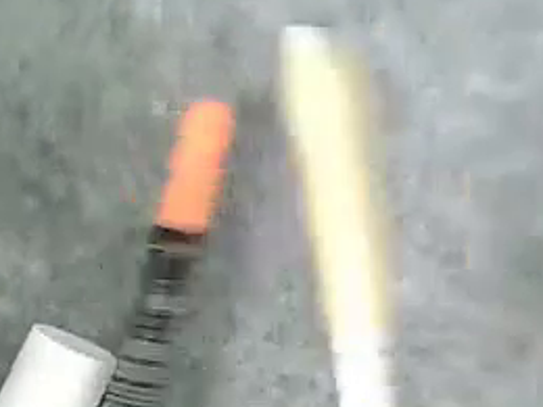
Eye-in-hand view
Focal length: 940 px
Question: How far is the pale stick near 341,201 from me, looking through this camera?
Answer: 22.0 cm

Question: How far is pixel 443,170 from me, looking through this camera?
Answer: 22.1 cm

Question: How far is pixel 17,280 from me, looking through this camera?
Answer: 22.0 cm

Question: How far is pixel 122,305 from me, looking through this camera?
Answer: 21.9 cm

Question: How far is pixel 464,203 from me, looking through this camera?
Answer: 22.0 cm

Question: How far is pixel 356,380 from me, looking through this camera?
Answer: 21.7 cm

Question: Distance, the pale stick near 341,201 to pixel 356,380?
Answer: 4.2 cm

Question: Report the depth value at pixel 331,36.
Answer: 22.2 cm

